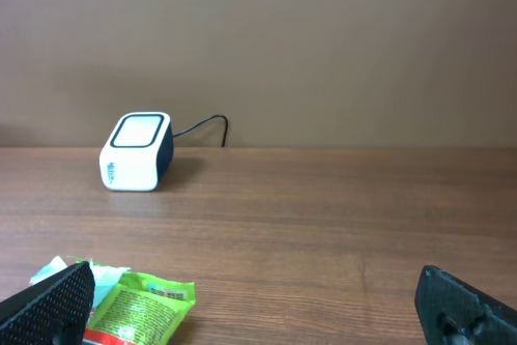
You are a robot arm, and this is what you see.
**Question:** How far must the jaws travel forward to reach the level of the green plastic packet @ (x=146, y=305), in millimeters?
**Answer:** approx. 122 mm

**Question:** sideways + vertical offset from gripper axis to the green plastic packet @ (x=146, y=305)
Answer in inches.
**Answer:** left 3.4 in; down 5.8 in

